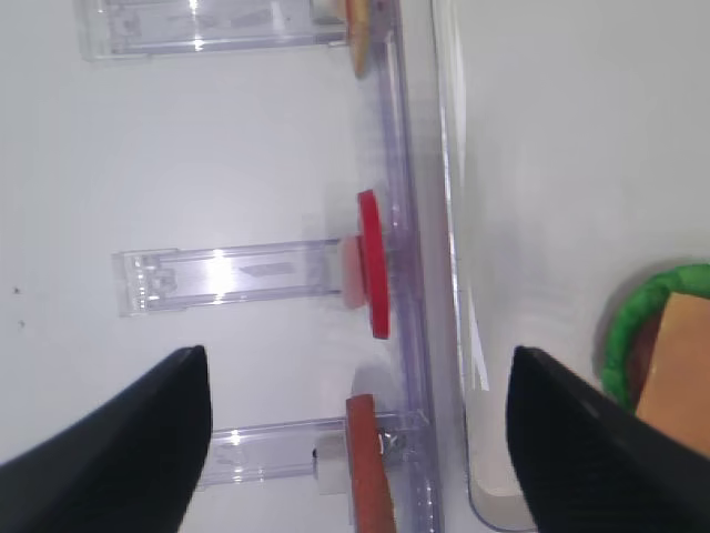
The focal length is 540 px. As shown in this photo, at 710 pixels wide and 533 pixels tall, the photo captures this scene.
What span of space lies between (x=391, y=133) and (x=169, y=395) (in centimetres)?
26.1

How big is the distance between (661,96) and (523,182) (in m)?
0.099

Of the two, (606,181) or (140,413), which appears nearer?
(140,413)

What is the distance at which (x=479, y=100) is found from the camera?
0.335 meters

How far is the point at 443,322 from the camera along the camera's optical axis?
34.4 cm

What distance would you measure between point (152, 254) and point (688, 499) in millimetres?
315

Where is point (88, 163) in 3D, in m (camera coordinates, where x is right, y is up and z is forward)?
(-0.160, 0.047, 0.327)

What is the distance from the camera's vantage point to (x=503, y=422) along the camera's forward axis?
353 mm

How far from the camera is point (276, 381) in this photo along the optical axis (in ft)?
1.128

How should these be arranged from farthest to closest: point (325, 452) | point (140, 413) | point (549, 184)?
1. point (549, 184)
2. point (325, 452)
3. point (140, 413)

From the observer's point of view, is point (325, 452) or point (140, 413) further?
point (325, 452)

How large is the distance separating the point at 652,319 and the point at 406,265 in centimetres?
14.7

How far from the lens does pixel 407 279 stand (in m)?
0.341

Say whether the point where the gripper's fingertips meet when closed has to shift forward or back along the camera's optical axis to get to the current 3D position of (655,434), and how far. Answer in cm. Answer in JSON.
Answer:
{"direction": "back", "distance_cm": 3.9}

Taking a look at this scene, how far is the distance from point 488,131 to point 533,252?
0.081 meters

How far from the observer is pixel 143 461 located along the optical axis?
0.284 feet

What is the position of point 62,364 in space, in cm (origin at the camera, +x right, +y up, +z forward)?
(-18.0, -7.5, 33.6)

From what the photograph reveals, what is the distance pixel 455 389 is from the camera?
1.147ft

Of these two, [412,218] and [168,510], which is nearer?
[168,510]

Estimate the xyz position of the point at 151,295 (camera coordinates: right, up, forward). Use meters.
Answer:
(-0.126, -0.033, 0.335)

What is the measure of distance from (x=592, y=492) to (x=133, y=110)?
12.52 inches

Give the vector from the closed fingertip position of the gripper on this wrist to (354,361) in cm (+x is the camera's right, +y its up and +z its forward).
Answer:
(-0.2, -4.8, 22.5)

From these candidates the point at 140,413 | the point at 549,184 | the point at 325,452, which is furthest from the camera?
the point at 549,184

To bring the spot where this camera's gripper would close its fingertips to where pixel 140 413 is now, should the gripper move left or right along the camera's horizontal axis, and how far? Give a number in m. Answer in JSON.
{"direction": "left", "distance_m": 0.035}

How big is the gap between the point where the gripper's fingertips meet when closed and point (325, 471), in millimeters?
210

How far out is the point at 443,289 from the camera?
34.2 cm

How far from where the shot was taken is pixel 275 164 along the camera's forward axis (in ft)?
1.092
